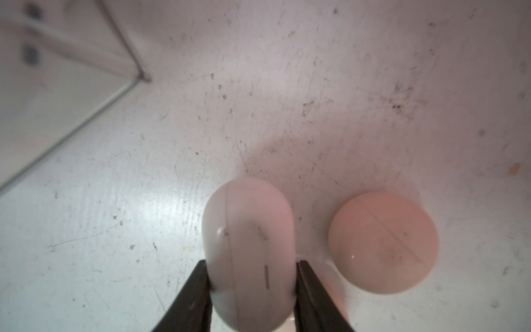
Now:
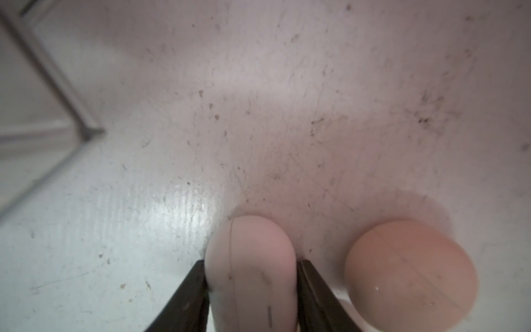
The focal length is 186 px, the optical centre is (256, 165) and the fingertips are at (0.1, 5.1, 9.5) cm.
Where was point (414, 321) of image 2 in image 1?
[386, 275]
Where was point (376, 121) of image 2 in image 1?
[357, 106]
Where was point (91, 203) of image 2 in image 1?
[111, 168]
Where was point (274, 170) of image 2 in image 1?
[271, 144]
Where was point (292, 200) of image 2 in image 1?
[285, 172]
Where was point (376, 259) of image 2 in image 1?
[354, 220]
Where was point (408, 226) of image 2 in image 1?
[384, 195]
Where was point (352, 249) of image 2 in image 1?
[335, 217]
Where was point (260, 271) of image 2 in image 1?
[257, 226]
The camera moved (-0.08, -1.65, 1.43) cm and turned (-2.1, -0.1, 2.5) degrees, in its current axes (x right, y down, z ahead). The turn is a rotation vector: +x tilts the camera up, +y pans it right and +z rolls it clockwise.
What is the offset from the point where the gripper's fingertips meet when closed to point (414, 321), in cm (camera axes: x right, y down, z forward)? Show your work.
In image 1: (386, 275)
Lens distortion: small
Corrected for the turn = (386, 275) rotated by (2.1, 0.1, -2.5) degrees = (388, 261)
Shift in y = 261 − 321 = -60 px
Pixels from centre = 261 − 165 = 96 px
Depth = (focal length × move down − pixels from centre × move ahead) ÷ shift = (186 × (-1.65) − 96 × 1.43) ÷ (-60) = (-306.9 − 137.28) ÷ (-60) = -444.18 ÷ (-60) = 7.4 cm
Right of the camera ≈ 6.3 cm
Down from the camera ≈ 5.8 cm
From the fingertips = (right, down, depth) − fingertips = (6.3, 5.8, 7.4) − (0.1, 5.1, 9.5) = (6.2, 0.7, -2.1) cm
Between the fingers? no
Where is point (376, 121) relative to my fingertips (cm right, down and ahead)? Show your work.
In image 1: (357, 106)
Lens distortion: small
Corrected for the turn = (357, 106) rotated by (2.1, 0.1, -2.5) degrees = (356, 94)
Shift in y = 94 − 121 = -27 px
Pixels from centre = 94 − 165 = -71 px
Depth = (focal length × move down − pixels from centre × move ahead) ÷ shift = (186 × (-1.65) − (-71) × 1.43) ÷ (-27) = (-306.9 − (-101.53)) ÷ (-27) = -205.37 ÷ (-27) = 7.6 cm
Right of the camera = (x − centre x) × depth ÷ focal length = (376 − 256) × 7.6 ÷ 186 = 4.9 cm
Down from the camera = (y − centre y) × depth ÷ focal length = (121 − 165) × 7.6 ÷ 186 = -1.8 cm
From the fingertips = (right, down, depth) − fingertips = (4.9, -1.8, 7.6) − (0.1, 5.1, 9.5) = (4.8, -6.9, -1.9) cm
Between the fingers? no
